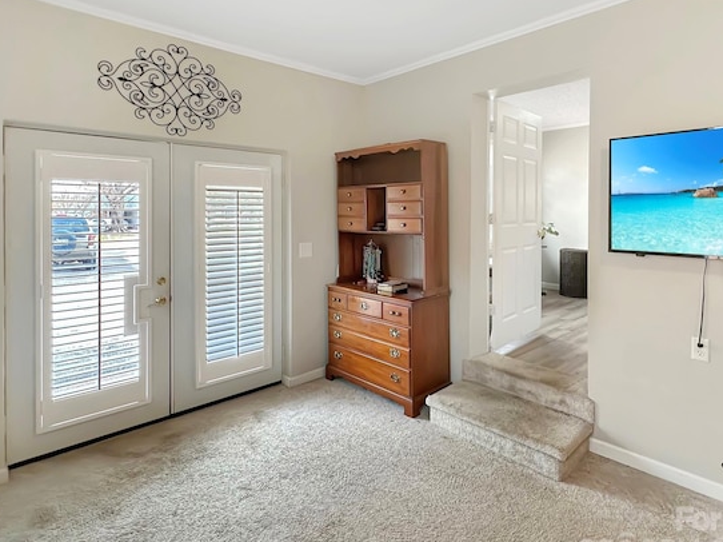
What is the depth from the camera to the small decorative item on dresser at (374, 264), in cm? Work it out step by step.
Edges: (370, 239), (373, 284)
Actual size across the view ≈ 39.7 cm
Apparent size = √((373 - 370)² + (284 - 239)²) = 45 px
Focal length ≈ 450 px
Depth = focal length × actual size / apparent size = 450 × 39.7 / 45 = 397.0 cm
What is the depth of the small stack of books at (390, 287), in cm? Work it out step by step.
Edges: (376, 291), (408, 285)
Actual size across the view ≈ 25.8 cm
Apparent size = √((408 - 376)² + (291 - 285)²) = 33 px
Depth = focal length × actual size / apparent size = 450 × 25.8 / 33 = 351.8 cm
